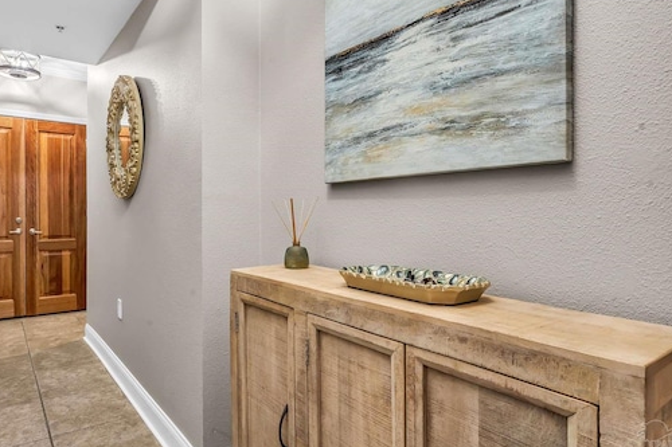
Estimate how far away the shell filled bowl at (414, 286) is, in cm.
104.3
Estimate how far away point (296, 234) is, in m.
1.562
